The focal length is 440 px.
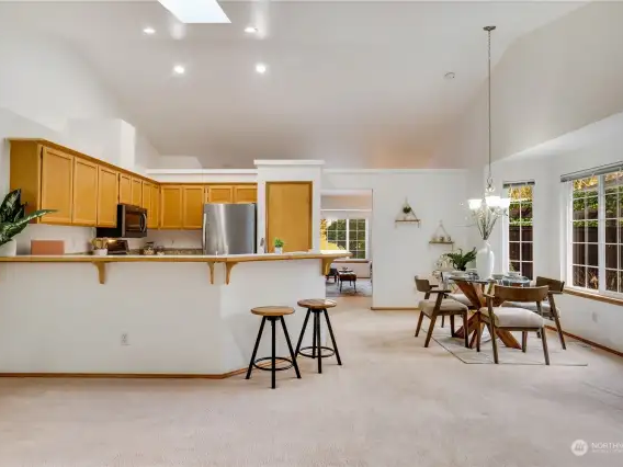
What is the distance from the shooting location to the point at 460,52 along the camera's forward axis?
19.4 ft

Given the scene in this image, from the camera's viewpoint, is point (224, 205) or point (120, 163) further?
point (224, 205)

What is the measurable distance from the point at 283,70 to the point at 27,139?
11.4 ft

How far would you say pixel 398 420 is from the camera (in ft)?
9.65

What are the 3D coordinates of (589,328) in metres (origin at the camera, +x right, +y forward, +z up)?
(3.28, 5.23, -1.12)

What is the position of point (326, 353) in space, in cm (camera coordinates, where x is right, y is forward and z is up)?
(15, 453, -125)

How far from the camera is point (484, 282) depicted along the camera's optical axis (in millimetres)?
4645

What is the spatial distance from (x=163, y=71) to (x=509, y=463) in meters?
5.96

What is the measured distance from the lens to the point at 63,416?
292cm

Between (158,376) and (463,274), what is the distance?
11.4 ft

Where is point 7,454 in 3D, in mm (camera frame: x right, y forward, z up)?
(-1710, 2413, -1241)

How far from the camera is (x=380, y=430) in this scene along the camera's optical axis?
2.78 m

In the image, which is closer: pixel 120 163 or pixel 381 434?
pixel 381 434

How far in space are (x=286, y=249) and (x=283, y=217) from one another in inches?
19.6

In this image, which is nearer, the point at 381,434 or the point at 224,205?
the point at 381,434

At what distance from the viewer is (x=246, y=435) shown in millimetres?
2679

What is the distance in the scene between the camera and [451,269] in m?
7.31

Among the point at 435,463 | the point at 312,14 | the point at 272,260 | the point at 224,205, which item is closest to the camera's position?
the point at 435,463

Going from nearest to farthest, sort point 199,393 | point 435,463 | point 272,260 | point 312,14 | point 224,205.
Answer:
point 435,463, point 199,393, point 272,260, point 312,14, point 224,205

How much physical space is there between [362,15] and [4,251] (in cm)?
445

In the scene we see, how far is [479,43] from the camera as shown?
5.73 m

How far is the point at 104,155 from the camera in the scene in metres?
5.37

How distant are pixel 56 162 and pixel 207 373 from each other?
249 cm
